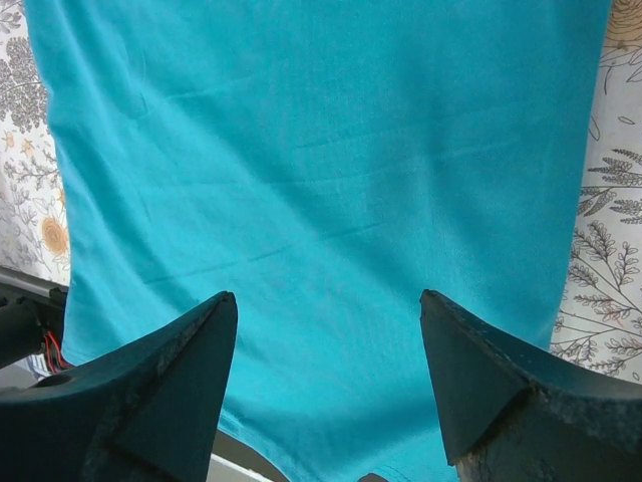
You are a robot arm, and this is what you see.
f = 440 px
Is the spot at (247, 40) or is the spot at (215, 234) the farther one from the camera? Return JSON.
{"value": "spot at (215, 234)"}
depth from camera for the spot at (516, 57)
(in centimeters) Roughly is fine. Return JSON.
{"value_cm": 21}
Camera distance of the spot at (348, 180), in centimeters? Roughly is fine. Return JSON.
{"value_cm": 27}
What's the distance from my viewpoint to the spot at (314, 307), in centimeters? Roughly is fine. Return JSON.
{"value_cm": 31}
what depth is the spot at (29, 310) at
(in centimeters) Roughly is fine. Return JSON.
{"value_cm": 49}
how far away is the spot at (120, 249) from the camera in this shot
(in centimeters) Roughly is fine. Return JSON.
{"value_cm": 39}
If you measured straight from the spot at (29, 310) to the spot at (348, 180) with a ruler, what would you get, in centimeters? Roughly is fine. Return JSON.
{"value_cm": 42}
